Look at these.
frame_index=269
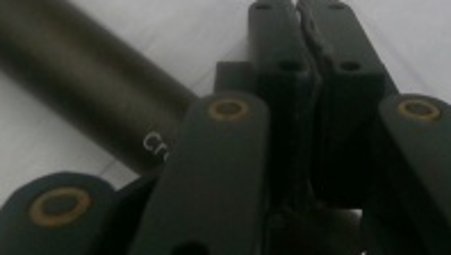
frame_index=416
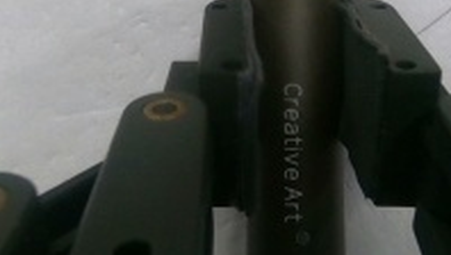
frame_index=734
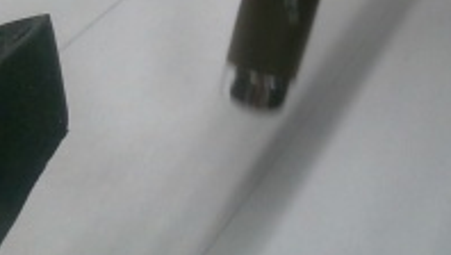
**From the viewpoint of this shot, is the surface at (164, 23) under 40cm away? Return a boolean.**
true

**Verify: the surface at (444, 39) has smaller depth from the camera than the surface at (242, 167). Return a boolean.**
false

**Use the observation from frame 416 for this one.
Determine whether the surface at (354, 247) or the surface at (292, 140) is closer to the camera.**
the surface at (292, 140)

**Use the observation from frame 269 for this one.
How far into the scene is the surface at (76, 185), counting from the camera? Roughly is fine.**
7cm

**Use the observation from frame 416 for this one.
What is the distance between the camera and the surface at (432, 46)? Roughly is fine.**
11cm

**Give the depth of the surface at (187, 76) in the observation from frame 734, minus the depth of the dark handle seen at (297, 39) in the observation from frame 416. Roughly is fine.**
11cm

